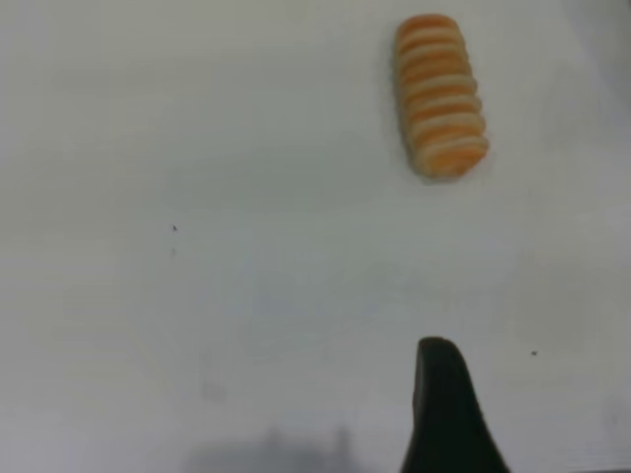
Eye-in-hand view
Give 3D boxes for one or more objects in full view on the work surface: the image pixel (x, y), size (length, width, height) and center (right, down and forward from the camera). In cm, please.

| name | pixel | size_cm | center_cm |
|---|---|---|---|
| orange striped bread roll | [444, 125] | [13.7, 5.9, 4.4] | [10.1, -11.4, 51.1] |

